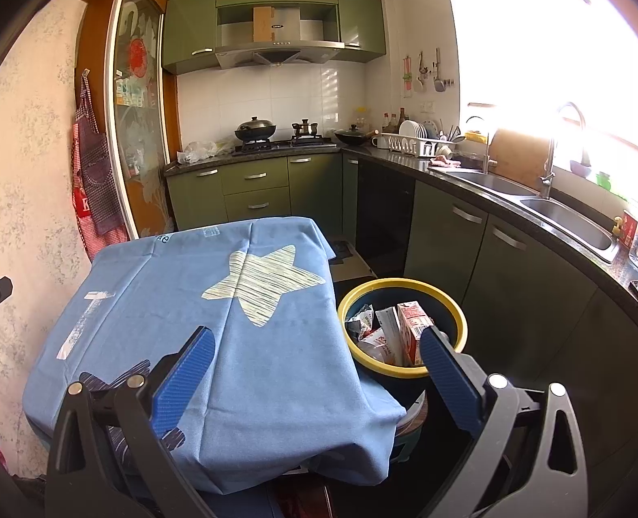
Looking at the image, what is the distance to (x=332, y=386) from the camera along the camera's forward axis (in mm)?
251

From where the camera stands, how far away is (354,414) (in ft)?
0.722

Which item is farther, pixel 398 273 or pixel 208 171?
pixel 208 171

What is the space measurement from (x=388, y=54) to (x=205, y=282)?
2.099 meters

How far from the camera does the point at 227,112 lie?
1732 mm

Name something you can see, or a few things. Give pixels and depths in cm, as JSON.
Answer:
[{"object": "yellow-rimmed bin", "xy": [400, 369], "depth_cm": 31.0}]

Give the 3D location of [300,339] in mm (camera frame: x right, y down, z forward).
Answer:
(-24, 105, 314)

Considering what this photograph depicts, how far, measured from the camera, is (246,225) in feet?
1.901

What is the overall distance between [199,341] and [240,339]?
0.242 metres

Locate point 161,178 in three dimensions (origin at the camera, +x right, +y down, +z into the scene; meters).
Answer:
(-1.076, -0.554, 1.395)

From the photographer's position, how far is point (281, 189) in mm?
1691

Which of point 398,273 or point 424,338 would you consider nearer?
point 424,338

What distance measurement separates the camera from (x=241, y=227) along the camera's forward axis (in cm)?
57.6

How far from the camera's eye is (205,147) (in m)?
1.678

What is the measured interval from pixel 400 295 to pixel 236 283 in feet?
1.063

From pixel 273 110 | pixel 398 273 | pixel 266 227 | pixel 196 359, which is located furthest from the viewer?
pixel 273 110

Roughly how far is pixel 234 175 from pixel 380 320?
4.945ft

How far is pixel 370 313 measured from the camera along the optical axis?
0.466 m
